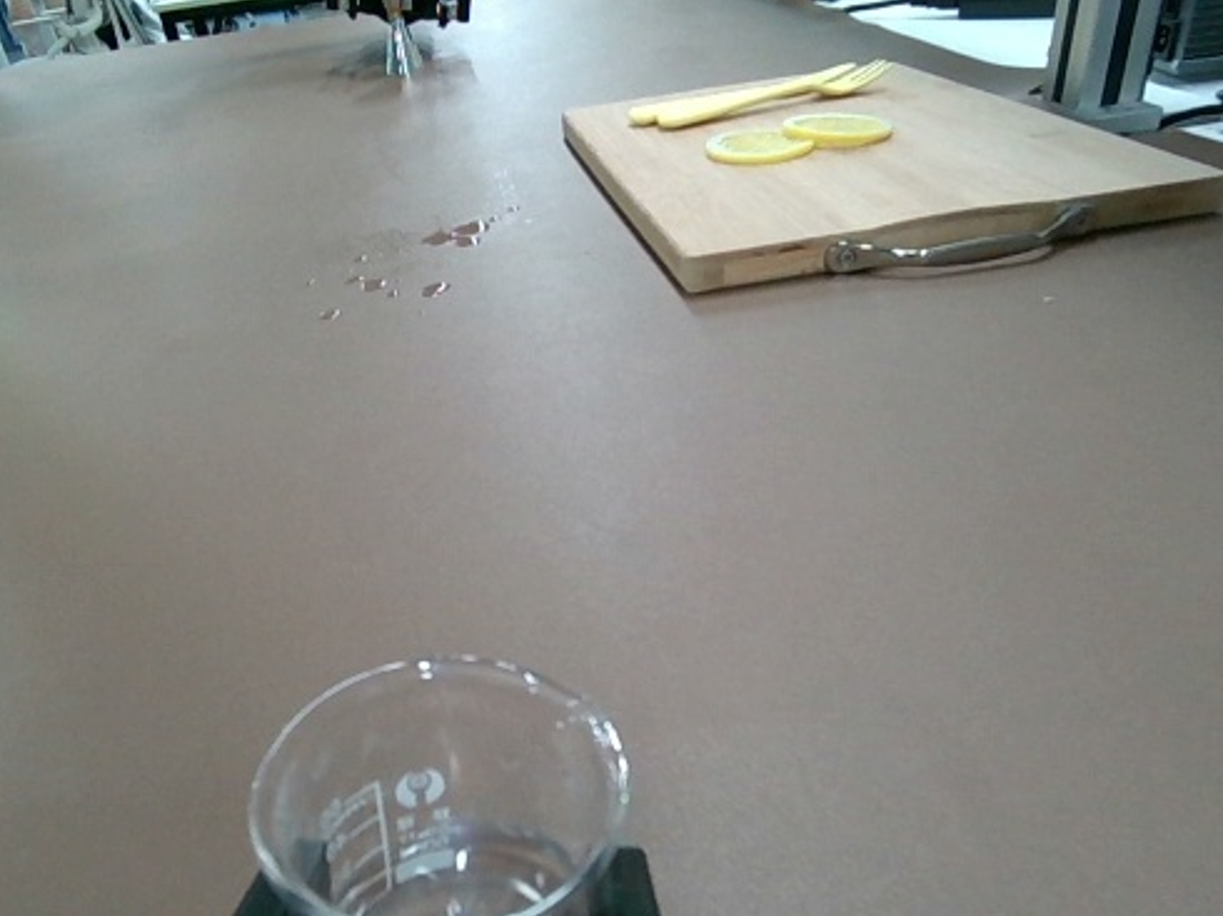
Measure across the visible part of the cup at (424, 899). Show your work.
Actual size ≈ 4.3 cm
Edges: (283, 899), (600, 899)
Apparent size = 600 − 283 = 317 px
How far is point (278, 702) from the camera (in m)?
0.229
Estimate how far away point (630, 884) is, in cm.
14.2
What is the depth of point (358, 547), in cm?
28.0
